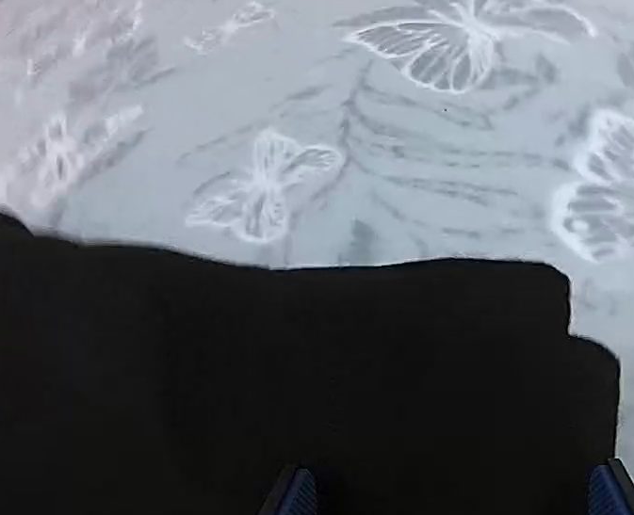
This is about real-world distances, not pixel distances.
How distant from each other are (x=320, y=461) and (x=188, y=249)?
13.8 centimetres

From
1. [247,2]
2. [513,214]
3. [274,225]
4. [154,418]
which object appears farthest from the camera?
[247,2]

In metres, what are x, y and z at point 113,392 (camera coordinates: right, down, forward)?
(-0.064, 0.038, 0.168)

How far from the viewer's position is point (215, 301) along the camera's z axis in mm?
175

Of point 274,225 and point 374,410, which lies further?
point 274,225

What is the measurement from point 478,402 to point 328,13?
0.310m

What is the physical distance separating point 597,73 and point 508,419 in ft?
0.647

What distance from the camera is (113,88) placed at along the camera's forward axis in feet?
1.326

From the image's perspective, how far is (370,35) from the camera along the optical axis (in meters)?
0.329

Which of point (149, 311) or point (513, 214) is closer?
point (149, 311)

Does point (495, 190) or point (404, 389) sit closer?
point (404, 389)

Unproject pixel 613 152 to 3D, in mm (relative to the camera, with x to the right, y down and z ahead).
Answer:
(117, -46, 213)

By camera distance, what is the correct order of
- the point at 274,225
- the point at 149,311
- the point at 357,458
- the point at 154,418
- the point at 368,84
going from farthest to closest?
the point at 368,84 → the point at 274,225 → the point at 149,311 → the point at 154,418 → the point at 357,458

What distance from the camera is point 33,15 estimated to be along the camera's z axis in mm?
714

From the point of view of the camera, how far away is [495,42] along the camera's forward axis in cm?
29.0

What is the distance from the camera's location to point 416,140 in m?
0.250

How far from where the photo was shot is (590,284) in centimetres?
17.7

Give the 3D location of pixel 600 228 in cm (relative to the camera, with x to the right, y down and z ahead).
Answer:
(10.0, -1.2, 19.0)

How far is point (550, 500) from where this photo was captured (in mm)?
116

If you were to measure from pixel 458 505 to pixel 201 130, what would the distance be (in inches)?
9.82

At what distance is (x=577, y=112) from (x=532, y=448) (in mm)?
169

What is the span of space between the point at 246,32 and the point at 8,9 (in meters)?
0.734

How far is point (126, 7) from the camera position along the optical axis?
0.547 meters
